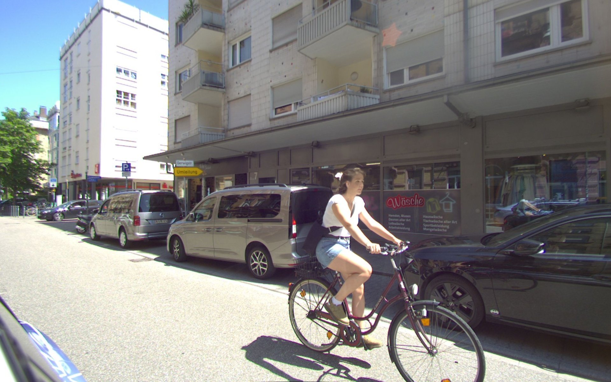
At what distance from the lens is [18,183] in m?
39.3

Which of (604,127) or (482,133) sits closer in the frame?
(604,127)

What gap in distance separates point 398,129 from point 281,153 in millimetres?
5042

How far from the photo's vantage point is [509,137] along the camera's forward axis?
7740 mm

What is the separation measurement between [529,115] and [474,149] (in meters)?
1.35

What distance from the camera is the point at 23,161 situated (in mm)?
41662

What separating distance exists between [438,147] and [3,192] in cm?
5954

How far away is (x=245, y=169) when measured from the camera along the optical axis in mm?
14333

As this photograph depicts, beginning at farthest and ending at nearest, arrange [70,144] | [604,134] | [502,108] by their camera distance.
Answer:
[70,144]
[502,108]
[604,134]

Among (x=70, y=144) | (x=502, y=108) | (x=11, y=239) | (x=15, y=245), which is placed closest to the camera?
(x=502, y=108)

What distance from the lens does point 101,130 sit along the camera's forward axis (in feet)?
91.3

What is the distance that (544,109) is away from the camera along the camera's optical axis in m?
7.27

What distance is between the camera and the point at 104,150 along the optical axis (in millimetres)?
27644

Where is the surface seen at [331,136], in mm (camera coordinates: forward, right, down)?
(10742, 1031, -1755)

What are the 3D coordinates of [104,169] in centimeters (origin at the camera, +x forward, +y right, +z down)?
(2760, -1707, -174)

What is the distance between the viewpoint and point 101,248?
10483 mm

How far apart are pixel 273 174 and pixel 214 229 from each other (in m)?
6.55

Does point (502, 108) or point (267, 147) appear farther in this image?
point (267, 147)

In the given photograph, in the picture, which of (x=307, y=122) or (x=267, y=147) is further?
(x=267, y=147)

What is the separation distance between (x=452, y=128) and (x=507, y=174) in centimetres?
177

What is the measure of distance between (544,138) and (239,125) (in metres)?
11.1

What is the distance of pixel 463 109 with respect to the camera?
7.78 meters

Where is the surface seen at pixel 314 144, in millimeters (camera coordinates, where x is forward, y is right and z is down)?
(11810, 513, -1651)
